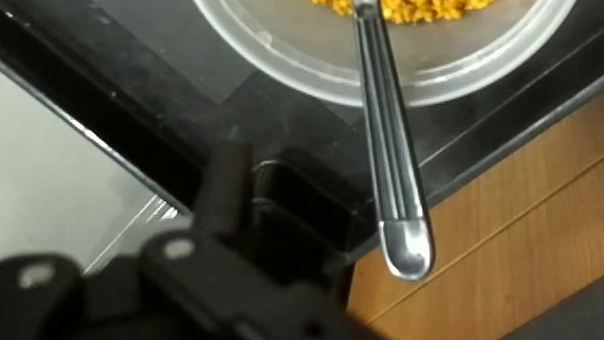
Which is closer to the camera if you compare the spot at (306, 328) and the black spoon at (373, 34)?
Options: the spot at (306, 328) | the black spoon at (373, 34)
the spot at (306, 328)
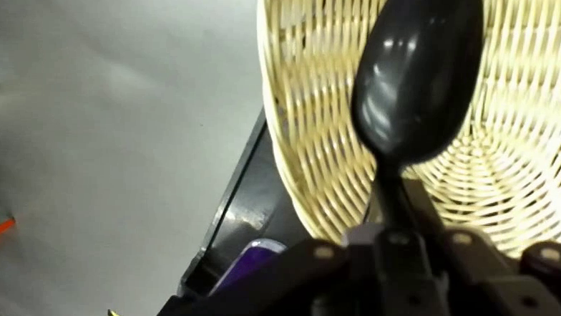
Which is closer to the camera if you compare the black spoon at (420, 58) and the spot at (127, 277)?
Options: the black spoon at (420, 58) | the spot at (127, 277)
the black spoon at (420, 58)
